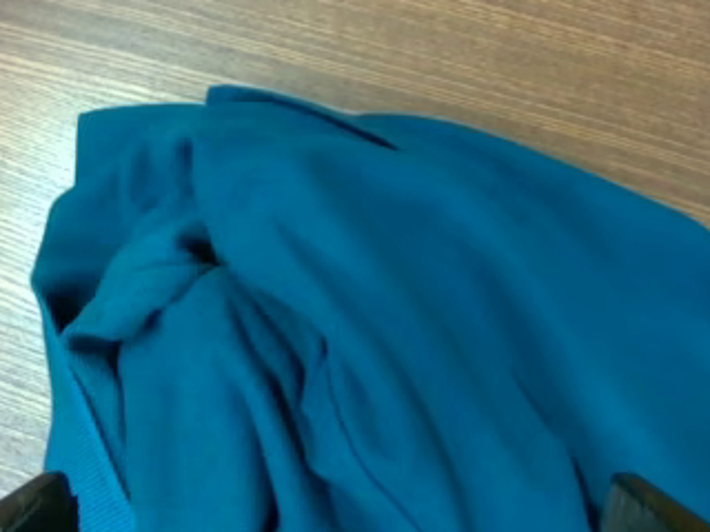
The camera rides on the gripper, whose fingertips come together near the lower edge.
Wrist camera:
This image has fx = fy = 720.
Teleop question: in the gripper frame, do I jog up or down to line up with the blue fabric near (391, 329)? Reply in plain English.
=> It's down in the gripper's frame.
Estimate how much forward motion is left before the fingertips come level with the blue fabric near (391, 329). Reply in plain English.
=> Something like 153mm.
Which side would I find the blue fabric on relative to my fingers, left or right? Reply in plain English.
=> Right, that's it.
